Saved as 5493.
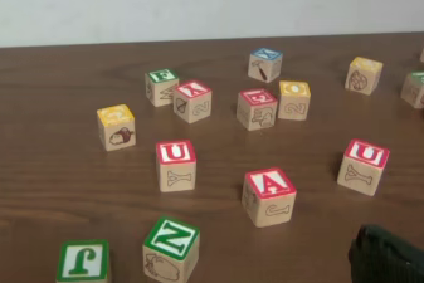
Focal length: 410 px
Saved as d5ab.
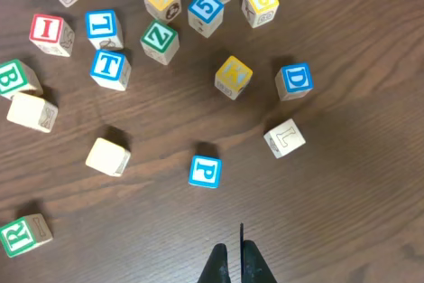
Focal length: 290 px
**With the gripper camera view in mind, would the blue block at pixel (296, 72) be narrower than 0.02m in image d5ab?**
No

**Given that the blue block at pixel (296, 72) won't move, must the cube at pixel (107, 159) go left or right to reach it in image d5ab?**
Right

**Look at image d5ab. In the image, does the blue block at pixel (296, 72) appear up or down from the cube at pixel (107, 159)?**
Up

